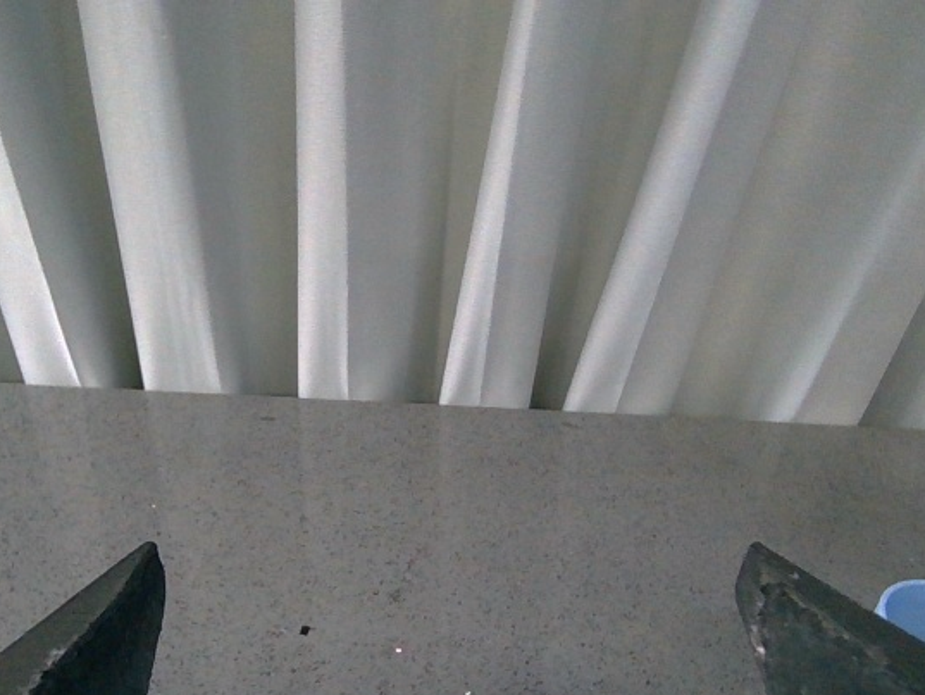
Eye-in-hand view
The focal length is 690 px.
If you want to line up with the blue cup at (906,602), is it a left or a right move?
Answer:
right
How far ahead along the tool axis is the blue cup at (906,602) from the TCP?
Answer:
6.3 in
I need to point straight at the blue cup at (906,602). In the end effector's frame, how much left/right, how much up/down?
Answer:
9.5 in to the right, then 6.5 in down
